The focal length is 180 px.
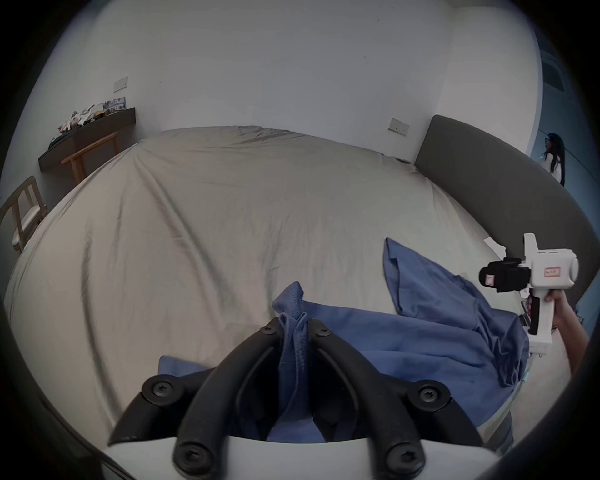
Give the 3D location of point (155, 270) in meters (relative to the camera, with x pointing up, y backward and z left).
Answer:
(-0.041, -0.194, 0.204)

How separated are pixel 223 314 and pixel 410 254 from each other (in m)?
0.348

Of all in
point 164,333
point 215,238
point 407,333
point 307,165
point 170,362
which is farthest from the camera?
point 307,165

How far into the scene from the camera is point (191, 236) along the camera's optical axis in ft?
0.834

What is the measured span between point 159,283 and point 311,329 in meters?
0.214

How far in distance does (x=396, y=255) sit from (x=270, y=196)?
0.956ft

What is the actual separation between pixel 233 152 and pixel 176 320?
0.598m

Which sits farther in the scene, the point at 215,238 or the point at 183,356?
the point at 215,238

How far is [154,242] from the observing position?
0.228 meters

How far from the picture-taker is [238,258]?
24.4 centimetres

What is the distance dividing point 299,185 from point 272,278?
0.297m

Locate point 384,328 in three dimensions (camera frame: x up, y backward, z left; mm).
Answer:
(-109, -187, -104)

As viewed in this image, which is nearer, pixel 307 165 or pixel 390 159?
pixel 307 165

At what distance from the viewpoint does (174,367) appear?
0.120 meters

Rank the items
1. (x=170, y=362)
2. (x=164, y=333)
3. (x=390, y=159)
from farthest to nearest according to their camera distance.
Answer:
(x=390, y=159) → (x=164, y=333) → (x=170, y=362)

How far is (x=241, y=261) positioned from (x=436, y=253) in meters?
0.432

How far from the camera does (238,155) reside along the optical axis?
1.826 ft

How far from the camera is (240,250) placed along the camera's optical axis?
257mm

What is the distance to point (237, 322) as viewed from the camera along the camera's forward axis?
17.9 cm

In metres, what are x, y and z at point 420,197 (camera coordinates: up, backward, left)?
(0.185, -0.624, -0.506)

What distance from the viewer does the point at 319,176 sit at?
52.4 centimetres

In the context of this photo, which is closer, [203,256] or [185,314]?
[185,314]

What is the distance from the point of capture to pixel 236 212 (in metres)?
0.320
